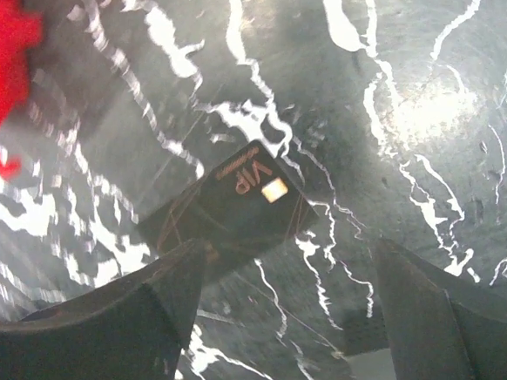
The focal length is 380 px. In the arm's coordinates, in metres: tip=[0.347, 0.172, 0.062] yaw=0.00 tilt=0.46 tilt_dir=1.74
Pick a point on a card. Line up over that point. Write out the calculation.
Card: at (243, 208)
Going straight down, the gripper lands at: (296, 200)
Error right in the picture ~ -0.027 m
Error up in the picture ~ -0.005 m
Picture right, in the arm's axes = (cos(yaw), sin(yaw)) = (cos(0.00), sin(0.00)) = (1.000, 0.000)
Picture up, in the arm's axes = (-sin(yaw), cos(yaw)) = (0.000, 1.000)
Move = error right * picture right + error up * picture up = -0.027 * (1.000, 0.000) + (-0.005) * (0.000, 1.000) = (-0.027, -0.005) m
New position = tip + move = (0.347, 0.172) + (-0.027, -0.005) = (0.320, 0.167) m
Distance to move = sqrt((-0.027)**2 + (-0.005)**2) = 0.027 m
Lined up before the move (within 0.02 m)? 0.027 >= 0.02, so no
